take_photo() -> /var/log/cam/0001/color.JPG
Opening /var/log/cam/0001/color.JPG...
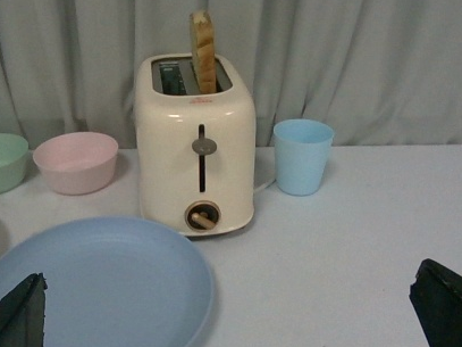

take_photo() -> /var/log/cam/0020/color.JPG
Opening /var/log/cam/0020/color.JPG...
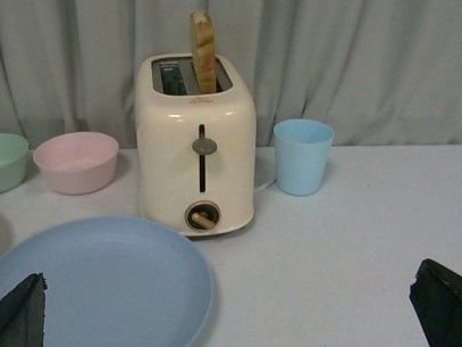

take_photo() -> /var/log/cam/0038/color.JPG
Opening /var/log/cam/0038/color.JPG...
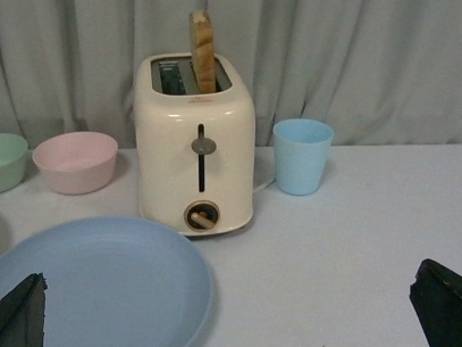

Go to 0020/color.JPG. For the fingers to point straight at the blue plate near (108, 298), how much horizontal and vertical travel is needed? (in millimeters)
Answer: left 74 / down 257
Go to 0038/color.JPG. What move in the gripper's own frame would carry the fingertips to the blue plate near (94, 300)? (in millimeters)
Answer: left 86 / down 257 / forward 244
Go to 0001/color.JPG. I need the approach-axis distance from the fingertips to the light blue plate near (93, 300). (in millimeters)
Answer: 244
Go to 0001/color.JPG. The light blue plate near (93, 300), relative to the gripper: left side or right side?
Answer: left
